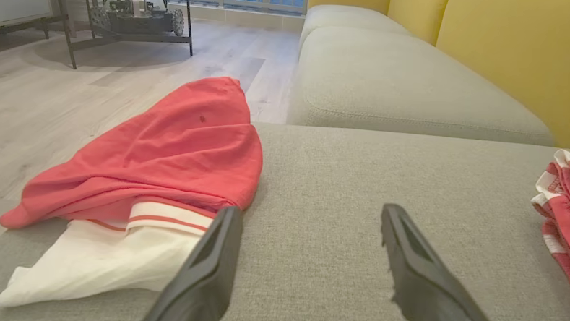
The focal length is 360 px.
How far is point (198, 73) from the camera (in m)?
1.919
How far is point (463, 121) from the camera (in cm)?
73.3
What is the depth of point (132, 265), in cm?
23.2
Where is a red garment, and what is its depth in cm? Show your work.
Pixel: (179, 156)
Edge pixels: (22, 196), (257, 135)
Size in the image = √((257 − 22)² + (196 − 135)²) = 243 px
Physical size ≈ 20.8 cm
Distance from the camera = focal length × physical size ÷ size in the image = 360 × 20.8 ÷ 243 = 30.8 cm
